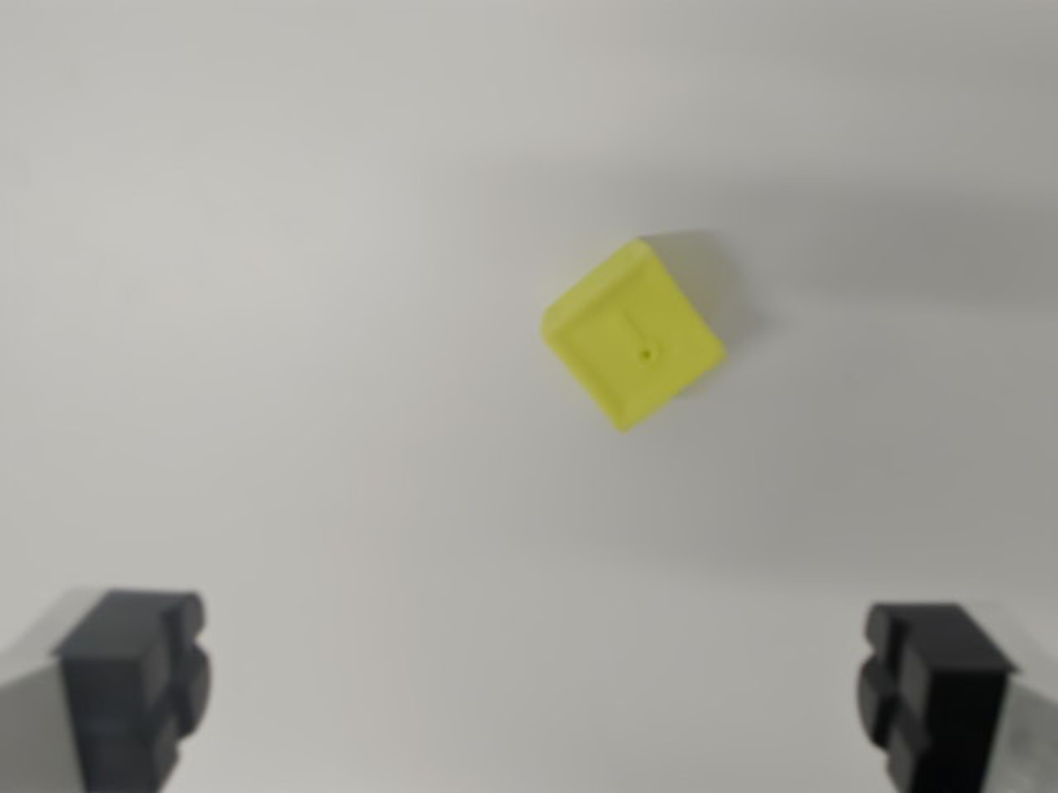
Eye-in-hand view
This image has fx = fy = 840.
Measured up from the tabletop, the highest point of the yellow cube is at 5.2 centimetres.
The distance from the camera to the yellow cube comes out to 33.0 centimetres.
